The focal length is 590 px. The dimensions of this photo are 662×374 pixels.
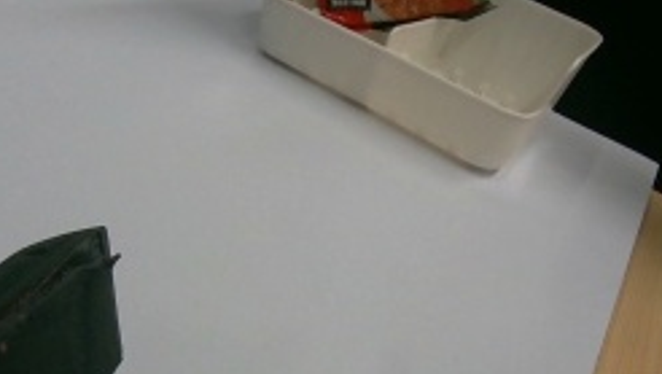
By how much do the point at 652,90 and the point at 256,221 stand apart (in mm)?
459

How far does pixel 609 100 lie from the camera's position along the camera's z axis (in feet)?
1.951

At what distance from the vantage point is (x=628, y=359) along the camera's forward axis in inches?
12.45

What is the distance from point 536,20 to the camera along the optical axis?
464 millimetres

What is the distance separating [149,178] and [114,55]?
0.139m

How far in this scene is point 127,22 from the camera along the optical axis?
1.448ft

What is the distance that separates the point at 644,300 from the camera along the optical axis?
14.57 inches

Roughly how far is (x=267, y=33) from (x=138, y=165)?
18.3 cm

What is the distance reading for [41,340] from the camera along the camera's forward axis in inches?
2.67

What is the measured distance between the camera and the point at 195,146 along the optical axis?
0.336 m

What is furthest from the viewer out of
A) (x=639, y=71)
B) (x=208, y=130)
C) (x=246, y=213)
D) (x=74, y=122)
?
(x=639, y=71)

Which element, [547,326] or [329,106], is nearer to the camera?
[547,326]

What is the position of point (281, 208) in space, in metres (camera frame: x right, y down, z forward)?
(-0.026, 0.012, 0.310)

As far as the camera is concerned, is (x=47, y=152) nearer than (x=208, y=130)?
Yes

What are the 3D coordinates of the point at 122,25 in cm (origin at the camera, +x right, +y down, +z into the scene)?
(-15.1, -11.6, 43.6)

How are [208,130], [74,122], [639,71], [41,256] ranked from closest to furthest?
[41,256], [74,122], [208,130], [639,71]

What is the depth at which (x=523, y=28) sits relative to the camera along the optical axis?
0.472 metres

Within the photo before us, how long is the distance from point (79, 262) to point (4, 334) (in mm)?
18

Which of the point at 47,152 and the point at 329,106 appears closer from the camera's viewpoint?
the point at 47,152

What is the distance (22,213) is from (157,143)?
89mm

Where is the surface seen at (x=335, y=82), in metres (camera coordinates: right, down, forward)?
(0.003, -0.075, 0.433)

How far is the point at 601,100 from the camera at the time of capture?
59.8 centimetres

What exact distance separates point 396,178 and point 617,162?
0.795 feet
